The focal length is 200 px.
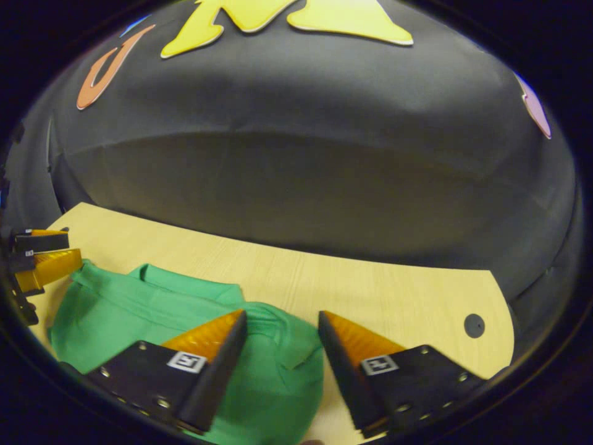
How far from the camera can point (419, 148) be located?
17.4 cm

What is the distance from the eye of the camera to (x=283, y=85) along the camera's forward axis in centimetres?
16.0

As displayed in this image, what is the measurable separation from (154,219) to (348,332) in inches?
15.08

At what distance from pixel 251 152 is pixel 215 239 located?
0.523ft

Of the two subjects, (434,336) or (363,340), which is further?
(434,336)

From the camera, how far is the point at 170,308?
0.164 m

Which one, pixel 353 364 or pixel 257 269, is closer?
pixel 353 364

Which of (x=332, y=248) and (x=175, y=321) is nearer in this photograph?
(x=175, y=321)

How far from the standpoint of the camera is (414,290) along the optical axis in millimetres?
226

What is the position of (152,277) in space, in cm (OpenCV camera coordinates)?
(-18.3, 7.9, 19.5)

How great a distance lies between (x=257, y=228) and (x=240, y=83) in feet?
0.731

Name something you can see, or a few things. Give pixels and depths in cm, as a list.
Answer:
- shirt [138,309]: 14.7 cm

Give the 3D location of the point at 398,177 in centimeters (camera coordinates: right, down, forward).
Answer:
(11.8, -5.9, 20.2)

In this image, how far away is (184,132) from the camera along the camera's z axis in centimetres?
20.4

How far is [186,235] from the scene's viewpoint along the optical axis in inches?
11.20

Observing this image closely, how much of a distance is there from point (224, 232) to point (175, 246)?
0.274ft

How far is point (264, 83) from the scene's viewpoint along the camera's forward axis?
6.29 inches

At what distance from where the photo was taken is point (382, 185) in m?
0.213
